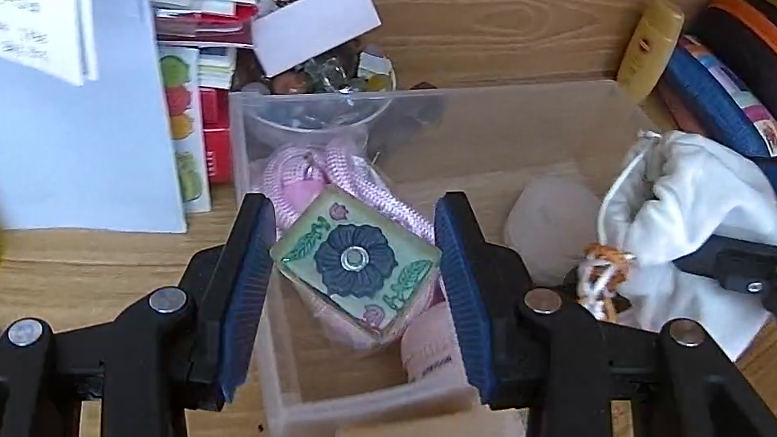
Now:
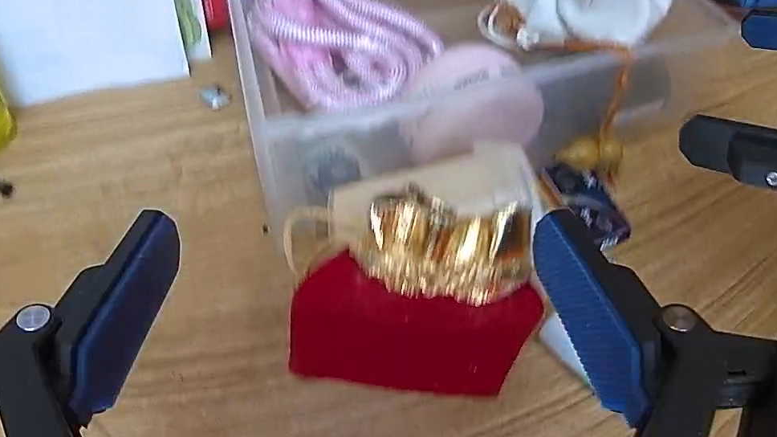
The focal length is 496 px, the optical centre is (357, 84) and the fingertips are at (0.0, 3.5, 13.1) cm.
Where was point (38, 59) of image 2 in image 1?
[26, 191]
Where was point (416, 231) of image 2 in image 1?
out of view
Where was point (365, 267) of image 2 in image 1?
out of view
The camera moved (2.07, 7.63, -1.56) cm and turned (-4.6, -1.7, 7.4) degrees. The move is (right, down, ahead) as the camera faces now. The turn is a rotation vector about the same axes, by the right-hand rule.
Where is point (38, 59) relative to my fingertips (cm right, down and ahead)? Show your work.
In image 1: (26, 191)
Lens distortion: too large to triangulate
Estimated depth ≈ 24.2 cm
Right of the camera ≈ -18.4 cm
Down from the camera ≈ -1.4 cm
Offset = (right, down, depth) - fingertips = (-18.4, -1.4, 24.2) - (0.0, 3.5, 13.1) = (-18.4, -4.9, 11.1) cm
Would the fingertips close on that exact spot? no
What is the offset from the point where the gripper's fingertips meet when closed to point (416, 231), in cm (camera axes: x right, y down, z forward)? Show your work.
In image 1: out of view, so can't triangulate
Estimated depth ≈ 11.8 cm
Right of the camera = (x - centre x) * depth / focal length = (416 - 357) * 11.8 / 496 = 1.4 cm
Down from the camera = (y - centre y) * depth / focal length = (231 - 84) * 11.8 / 496 = 3.5 cm
Offset = (right, down, depth) - fingertips = (1.4, 3.5, 11.8) - (0.0, 3.5, 13.1) = (1.4, 0.0, -1.3) cm
Would the fingertips close on that exact spot? yes
